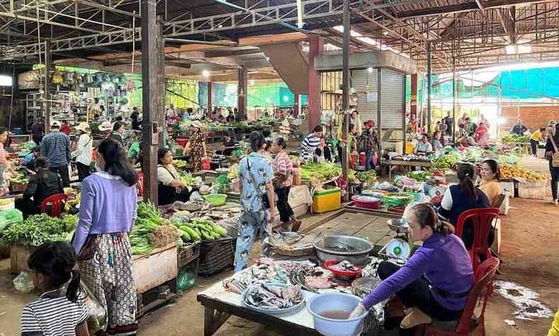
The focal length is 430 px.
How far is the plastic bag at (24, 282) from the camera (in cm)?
485.9
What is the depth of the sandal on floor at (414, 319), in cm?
308.6
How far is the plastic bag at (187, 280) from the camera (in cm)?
495.3
